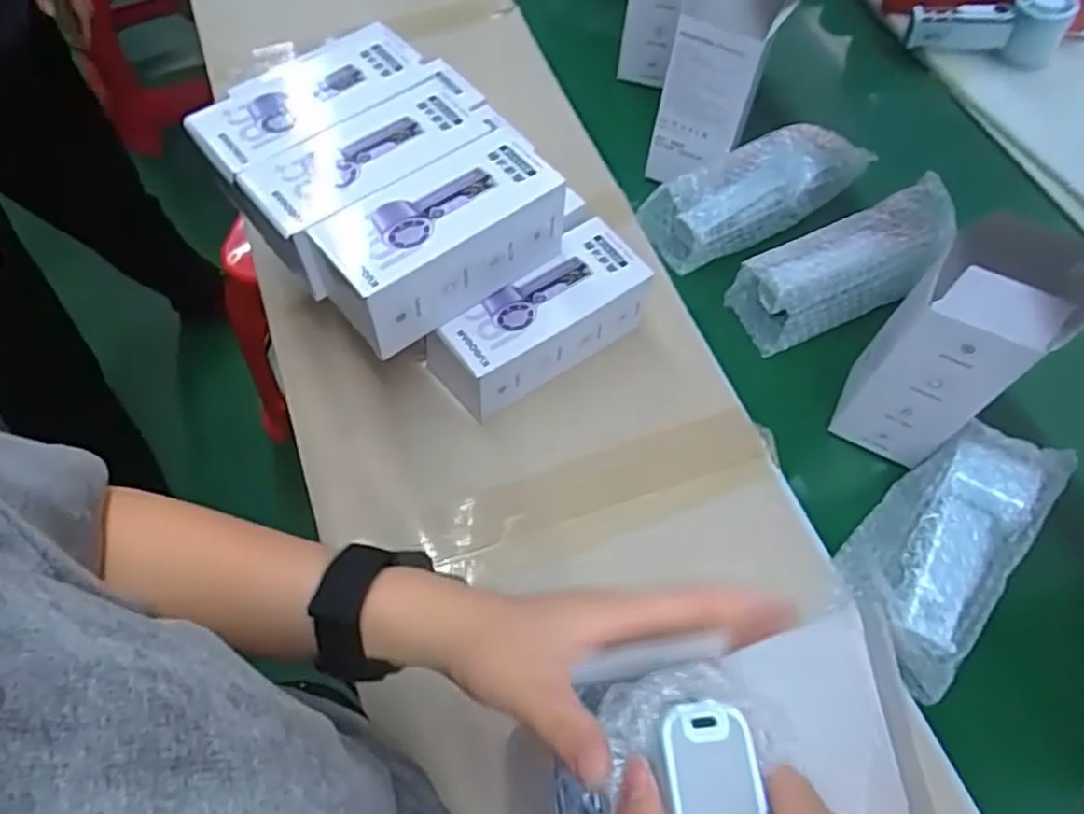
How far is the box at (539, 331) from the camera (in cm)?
55.7
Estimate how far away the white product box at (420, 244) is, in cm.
50.5
